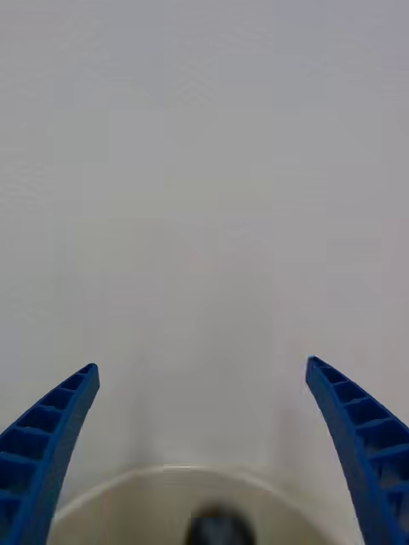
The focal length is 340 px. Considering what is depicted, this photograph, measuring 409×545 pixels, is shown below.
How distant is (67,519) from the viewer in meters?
0.201

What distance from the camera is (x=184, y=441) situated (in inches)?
8.63

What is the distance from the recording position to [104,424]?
0.218 meters

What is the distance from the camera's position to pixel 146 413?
0.218 m

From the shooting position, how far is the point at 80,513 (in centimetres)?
20.5

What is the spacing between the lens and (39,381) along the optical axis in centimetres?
21.3

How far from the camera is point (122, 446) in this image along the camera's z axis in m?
0.219

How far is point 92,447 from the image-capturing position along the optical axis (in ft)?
0.723

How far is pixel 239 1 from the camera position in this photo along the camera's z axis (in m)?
0.207

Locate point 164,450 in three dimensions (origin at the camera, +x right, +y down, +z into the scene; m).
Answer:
(-0.026, 0.117, 0.219)
